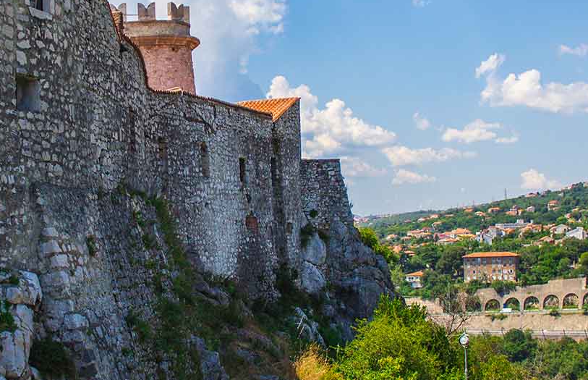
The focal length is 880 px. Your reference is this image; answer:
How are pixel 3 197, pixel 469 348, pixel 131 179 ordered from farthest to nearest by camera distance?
1. pixel 469 348
2. pixel 131 179
3. pixel 3 197

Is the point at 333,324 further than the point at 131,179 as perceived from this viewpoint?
Yes

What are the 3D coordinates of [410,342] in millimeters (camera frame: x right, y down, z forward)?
(4135, 5492, 32699)

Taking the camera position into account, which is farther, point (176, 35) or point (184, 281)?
point (176, 35)

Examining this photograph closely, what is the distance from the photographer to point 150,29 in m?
36.6

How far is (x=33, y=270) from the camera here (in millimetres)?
15179

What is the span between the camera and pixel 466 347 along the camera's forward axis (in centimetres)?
3471

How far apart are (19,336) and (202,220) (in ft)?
50.8

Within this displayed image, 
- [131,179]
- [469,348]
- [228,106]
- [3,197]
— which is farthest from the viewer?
[469,348]

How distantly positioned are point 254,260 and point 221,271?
9.33 feet

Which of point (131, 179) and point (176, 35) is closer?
point (131, 179)

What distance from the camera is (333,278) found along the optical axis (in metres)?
39.8

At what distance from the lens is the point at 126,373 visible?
17.5 metres

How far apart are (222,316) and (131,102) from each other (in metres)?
7.75

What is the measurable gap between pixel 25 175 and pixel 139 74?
29.5 feet

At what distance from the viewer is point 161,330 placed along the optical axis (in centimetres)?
2031

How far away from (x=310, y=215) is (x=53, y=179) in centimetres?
2422

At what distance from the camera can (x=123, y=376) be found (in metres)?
17.2

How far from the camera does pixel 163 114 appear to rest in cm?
2708

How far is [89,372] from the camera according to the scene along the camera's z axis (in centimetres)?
1516

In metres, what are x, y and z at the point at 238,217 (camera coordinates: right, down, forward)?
(-2.07, 1.00, 32.20)

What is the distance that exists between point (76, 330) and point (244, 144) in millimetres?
18334

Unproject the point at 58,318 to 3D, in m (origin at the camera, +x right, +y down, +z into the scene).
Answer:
(-4.11, 2.25, 15.16)
